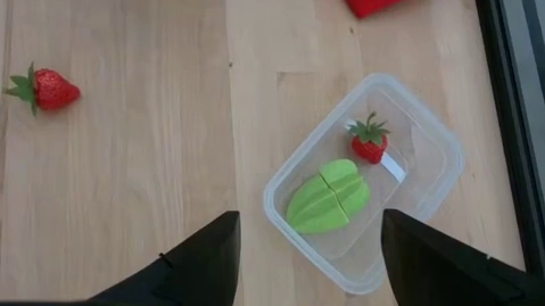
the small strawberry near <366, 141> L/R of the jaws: Right
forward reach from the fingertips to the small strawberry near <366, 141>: 23.1 centimeters
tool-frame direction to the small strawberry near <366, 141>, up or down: Down
